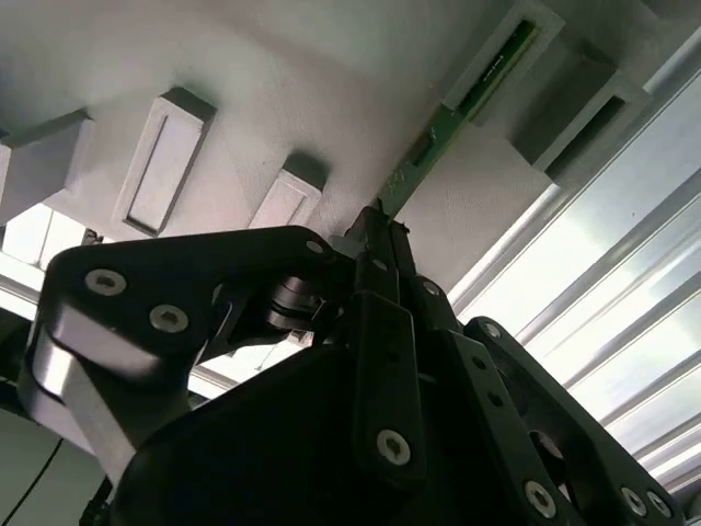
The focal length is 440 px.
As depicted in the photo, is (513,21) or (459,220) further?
(459,220)

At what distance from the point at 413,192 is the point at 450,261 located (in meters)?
0.036

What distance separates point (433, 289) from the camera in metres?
0.132

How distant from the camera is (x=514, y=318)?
20.8cm

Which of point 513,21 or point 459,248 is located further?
point 459,248

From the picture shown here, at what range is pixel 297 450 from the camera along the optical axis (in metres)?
0.066

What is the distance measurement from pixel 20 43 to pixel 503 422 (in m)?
0.188

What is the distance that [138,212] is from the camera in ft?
0.553

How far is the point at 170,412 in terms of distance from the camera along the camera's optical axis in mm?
70

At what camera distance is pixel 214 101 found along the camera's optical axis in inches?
6.06

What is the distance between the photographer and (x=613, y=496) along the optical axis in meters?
0.080

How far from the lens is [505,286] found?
198 mm

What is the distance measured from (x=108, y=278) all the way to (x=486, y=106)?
0.113 metres

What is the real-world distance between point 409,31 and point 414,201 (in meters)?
0.060

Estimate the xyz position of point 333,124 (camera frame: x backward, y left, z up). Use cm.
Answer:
(-15.6, 0.6, 4.9)

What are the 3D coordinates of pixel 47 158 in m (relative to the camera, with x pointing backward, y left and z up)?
(-0.147, 0.104, 0.035)

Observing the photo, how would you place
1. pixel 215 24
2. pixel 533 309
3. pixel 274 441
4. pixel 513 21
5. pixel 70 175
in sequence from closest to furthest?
pixel 274 441 → pixel 513 21 → pixel 215 24 → pixel 70 175 → pixel 533 309

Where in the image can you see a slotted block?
(477, 56)
